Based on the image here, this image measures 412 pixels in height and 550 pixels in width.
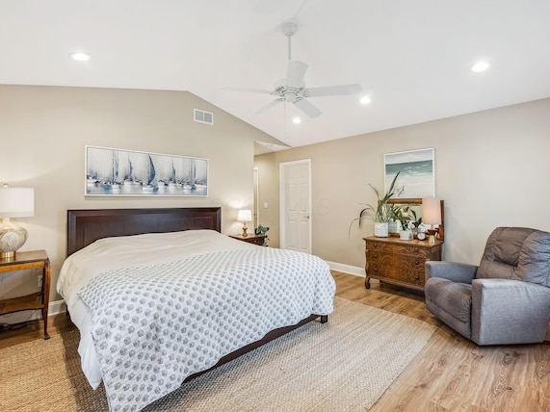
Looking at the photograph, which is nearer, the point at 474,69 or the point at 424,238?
the point at 474,69

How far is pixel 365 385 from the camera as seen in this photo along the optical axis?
2.03 meters

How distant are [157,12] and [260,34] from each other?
93 cm

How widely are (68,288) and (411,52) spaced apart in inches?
152

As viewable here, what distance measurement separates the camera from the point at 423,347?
2.55 metres

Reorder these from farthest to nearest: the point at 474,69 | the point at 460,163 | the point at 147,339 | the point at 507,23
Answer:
the point at 460,163, the point at 474,69, the point at 507,23, the point at 147,339

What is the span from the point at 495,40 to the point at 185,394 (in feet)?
12.1

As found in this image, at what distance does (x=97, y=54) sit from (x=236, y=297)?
8.35 ft

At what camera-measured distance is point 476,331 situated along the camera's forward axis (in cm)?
253

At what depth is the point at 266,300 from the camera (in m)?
2.37

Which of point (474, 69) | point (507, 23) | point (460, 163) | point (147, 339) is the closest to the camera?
point (147, 339)

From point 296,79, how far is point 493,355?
2.85 m

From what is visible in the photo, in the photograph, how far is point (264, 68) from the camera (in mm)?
3258

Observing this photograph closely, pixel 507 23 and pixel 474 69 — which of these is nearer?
pixel 507 23

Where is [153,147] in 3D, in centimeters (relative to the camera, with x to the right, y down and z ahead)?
(-170, -81, 394)

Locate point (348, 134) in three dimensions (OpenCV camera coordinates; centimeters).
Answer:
(125, -123, 490)

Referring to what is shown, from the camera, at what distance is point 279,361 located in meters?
2.32

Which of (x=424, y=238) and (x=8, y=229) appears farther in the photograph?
(x=424, y=238)

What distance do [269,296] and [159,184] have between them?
8.10 feet

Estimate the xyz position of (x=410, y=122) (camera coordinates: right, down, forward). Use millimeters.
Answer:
(1987, -1220, 4215)

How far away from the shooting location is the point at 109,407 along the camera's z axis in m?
1.61

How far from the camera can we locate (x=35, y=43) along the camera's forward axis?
2255mm

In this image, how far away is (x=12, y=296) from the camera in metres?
2.97
